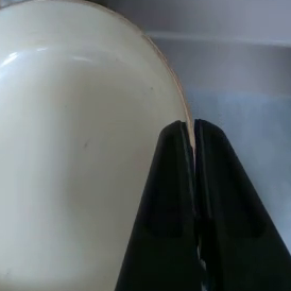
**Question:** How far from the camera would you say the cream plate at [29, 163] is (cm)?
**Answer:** 18.0 cm

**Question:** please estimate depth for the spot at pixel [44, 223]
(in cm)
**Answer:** 17.3 cm

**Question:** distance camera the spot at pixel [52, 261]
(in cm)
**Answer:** 16.7 cm

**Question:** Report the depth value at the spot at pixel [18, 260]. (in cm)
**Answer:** 16.9 cm

